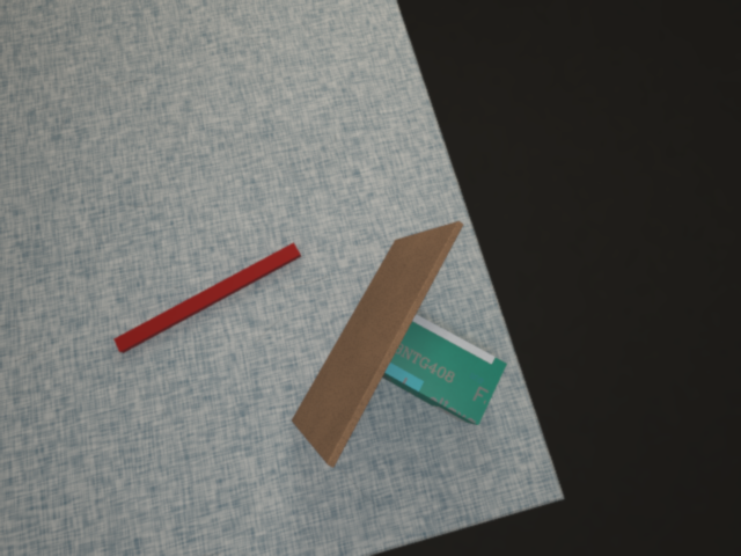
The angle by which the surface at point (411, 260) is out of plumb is 25 degrees.
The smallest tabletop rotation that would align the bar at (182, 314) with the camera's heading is 58 degrees.
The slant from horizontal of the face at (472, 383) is 0 degrees.
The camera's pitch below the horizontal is 75 degrees.
